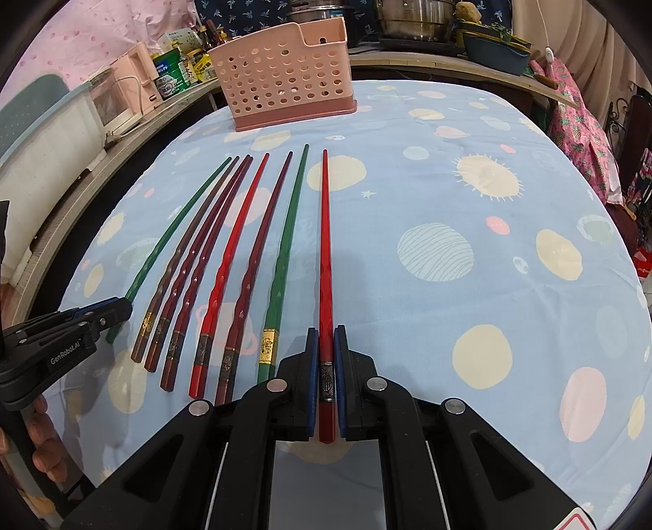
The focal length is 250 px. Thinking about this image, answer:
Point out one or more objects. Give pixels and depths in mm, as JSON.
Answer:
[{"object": "red chopstick", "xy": [325, 260], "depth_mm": 154}, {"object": "tablecloth", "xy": [448, 184], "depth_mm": 178}]

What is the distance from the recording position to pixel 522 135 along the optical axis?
21.9 centimetres

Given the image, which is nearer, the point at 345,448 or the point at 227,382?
the point at 345,448

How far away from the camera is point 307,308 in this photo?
140mm

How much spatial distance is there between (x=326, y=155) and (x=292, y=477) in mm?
249

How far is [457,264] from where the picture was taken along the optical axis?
138mm

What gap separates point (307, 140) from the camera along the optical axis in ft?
0.82

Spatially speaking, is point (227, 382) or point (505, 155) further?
point (505, 155)

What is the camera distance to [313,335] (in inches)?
4.40

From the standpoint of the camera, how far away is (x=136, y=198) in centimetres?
28.1

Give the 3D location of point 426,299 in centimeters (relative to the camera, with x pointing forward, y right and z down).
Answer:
(13.0, 5.4, 1.4)

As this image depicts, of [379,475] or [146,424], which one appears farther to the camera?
[146,424]

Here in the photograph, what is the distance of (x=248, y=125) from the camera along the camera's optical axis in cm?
31.7

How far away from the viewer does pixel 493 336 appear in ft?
0.36

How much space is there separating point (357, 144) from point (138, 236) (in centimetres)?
25.6

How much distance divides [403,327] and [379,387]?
0.193 ft

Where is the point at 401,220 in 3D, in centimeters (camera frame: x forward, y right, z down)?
(16.5, 5.0, -3.7)

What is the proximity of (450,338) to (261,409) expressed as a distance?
98mm
